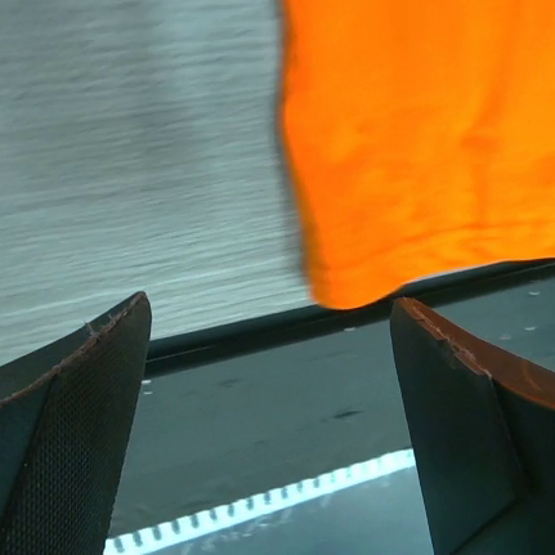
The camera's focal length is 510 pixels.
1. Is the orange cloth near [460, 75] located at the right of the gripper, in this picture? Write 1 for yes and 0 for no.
1
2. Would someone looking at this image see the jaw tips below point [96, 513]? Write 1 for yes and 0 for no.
0
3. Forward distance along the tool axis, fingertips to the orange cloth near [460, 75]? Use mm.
120mm
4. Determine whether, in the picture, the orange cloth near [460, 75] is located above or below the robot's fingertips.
above
